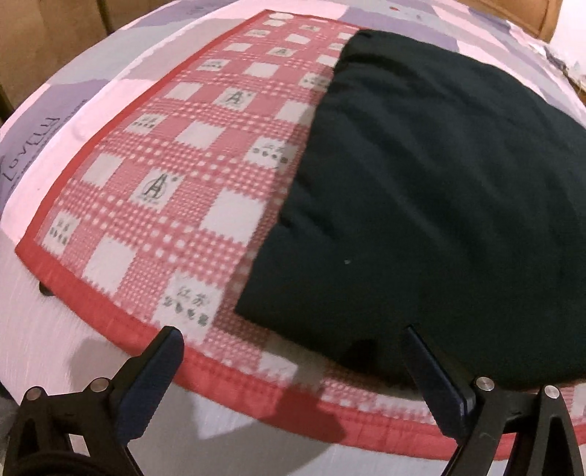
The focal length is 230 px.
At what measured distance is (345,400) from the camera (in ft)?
0.383

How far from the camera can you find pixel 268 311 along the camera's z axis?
0.121 m

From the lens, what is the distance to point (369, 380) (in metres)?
0.123

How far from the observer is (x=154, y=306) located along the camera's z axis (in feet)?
0.426

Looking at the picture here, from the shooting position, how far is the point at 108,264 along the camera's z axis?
0.136m

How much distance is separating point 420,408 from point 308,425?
8.0cm

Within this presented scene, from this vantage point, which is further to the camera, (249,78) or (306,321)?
(249,78)

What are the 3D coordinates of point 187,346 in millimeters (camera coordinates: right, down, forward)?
(-64, 65, 122)

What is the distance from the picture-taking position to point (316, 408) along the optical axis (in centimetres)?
11.4

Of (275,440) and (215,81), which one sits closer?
(275,440)

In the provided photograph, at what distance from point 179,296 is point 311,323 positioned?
0.278 feet

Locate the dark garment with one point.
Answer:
[439, 190]

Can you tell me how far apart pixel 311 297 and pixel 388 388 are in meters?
0.086

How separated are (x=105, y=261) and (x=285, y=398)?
0.529 feet

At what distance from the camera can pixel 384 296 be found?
0.369ft

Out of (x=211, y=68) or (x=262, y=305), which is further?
(x=211, y=68)

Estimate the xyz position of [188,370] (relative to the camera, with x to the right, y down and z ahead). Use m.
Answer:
(-0.062, 0.079, 0.116)

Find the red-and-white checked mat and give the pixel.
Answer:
(175, 190)
